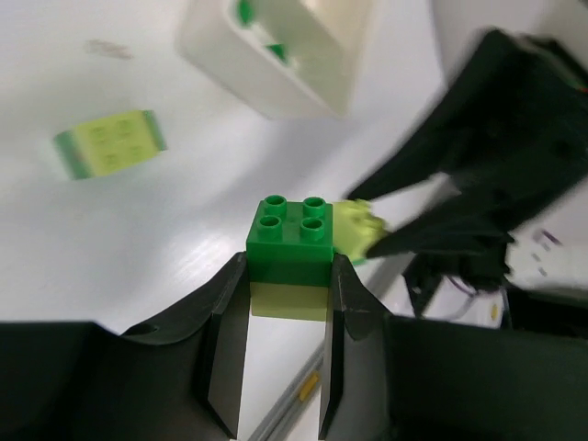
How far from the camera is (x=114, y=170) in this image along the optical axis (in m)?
0.217

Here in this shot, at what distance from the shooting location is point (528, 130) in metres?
0.177

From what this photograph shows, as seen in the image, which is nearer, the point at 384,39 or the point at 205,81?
the point at 205,81

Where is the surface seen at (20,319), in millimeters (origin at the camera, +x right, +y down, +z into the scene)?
(-185, 65, 241)

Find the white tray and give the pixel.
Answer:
[262, 78]

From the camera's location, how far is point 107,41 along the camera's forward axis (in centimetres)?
26.9

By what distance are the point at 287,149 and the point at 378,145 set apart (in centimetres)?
18.5

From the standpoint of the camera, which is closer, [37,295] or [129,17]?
[37,295]

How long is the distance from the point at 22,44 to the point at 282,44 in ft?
0.762

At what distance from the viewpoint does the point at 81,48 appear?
25.8cm

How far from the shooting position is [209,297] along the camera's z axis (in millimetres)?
97

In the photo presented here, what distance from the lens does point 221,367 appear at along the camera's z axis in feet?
0.298

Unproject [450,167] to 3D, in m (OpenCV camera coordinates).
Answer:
(0.103, -0.037, 0.236)

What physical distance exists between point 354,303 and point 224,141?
28.4 centimetres

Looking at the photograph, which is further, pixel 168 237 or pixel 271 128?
pixel 271 128

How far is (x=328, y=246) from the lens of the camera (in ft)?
0.422

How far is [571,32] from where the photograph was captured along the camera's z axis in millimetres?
164

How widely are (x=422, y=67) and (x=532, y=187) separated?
1.723 ft
